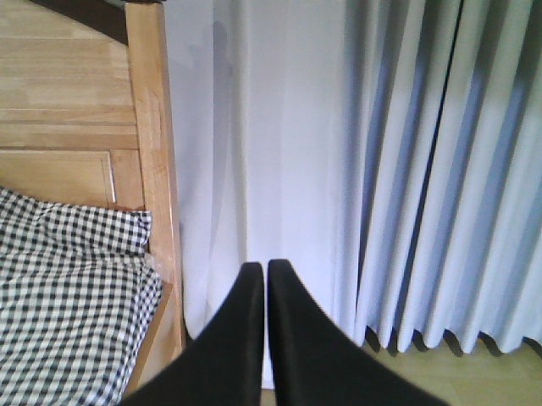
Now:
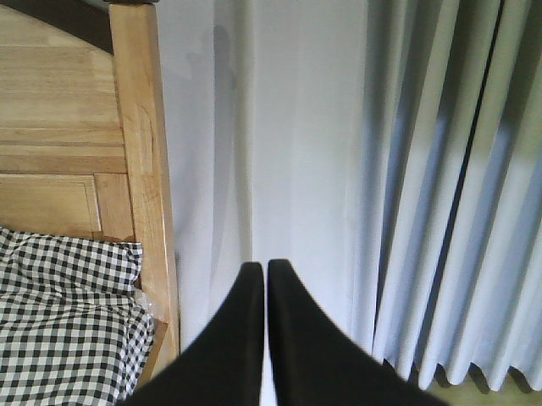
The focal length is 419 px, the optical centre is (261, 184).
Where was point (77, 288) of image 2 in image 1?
[95, 248]
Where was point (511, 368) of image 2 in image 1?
[481, 333]
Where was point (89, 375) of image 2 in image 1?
[109, 314]
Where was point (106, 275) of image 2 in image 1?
[120, 238]
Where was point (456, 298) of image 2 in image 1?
[430, 267]
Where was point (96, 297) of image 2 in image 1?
[112, 256]
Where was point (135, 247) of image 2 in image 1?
[144, 215]
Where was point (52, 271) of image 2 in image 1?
[73, 234]
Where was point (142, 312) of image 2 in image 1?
[151, 271]
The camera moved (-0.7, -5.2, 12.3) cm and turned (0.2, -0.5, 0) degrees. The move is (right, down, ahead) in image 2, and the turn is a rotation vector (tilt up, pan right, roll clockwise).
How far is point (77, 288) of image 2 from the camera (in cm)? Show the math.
Match in image 1: (95, 248)
Lens distortion: small
With the camera's turn undone = (95, 248) rotated by (-0.2, 0.5, 0) degrees = (99, 249)
Disparity in y = 249 - 288 = -39 px
Pixels from centre = 249 - 184 = 65 px
Depth = (focal length * move down - pixels from centre * move ahead) / disparity = (419 * (-5.2) - 65 * 12.3) / (-39) = (-2178.8 - 799.5) / (-39) = -2978.3 / (-39) = 76.4 cm
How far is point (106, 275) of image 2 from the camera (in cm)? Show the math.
Match in image 1: (120, 238)
Lens distortion: small
With the camera's turn undone = (120, 238) rotated by (-0.2, 0.5, 0) degrees = (124, 239)
Disparity in y = 239 - 275 = -36 px
Pixels from centre = 239 - 184 = 55 px
Depth = (focal length * move down - pixels from centre * move ahead) / disparity = (419 * (-5.2) - 55 * 12.3) / (-36) = (-2178.8 - 676.5) / (-36) = -2855.3 / (-36) = 79.3 cm
